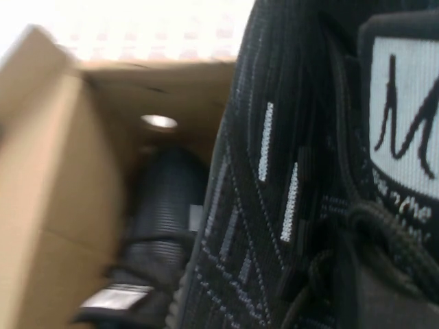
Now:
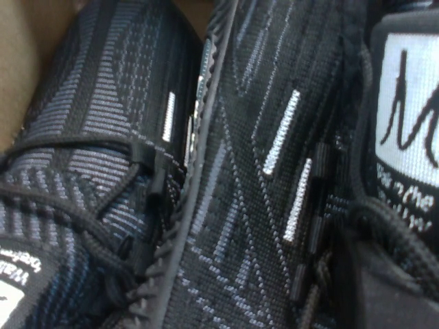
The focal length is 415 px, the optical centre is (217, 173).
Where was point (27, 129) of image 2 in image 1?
[128, 231]
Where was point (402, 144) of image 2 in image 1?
moved
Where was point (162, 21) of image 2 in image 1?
[191, 167]
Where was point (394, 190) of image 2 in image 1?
moved
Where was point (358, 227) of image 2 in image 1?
on the gripper
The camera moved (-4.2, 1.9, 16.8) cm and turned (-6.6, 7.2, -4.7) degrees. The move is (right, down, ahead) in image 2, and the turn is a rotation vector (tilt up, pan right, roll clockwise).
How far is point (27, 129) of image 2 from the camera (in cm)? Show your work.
Same point in image 1: (128, 231)
Lens distortion: small
With the camera's turn undone = (128, 231) rotated by (6.6, -7.2, 4.7) degrees = (70, 174)
Shift in y = 174 − 129 = 45 px
Pixels from centre = 174 − 173 = 1 px
Depth = (focal length × move down − pixels from centre × move ahead) / shift = (415 × 1.9 − 1 × 16.8) / 45 = (788.5 − 16.8) / 45 = 771.7 / 45 = 17.1 cm
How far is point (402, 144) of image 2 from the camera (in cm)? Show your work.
Same point in image 1: it moved, so can't triangulate
Depth ≈ 8.8 cm
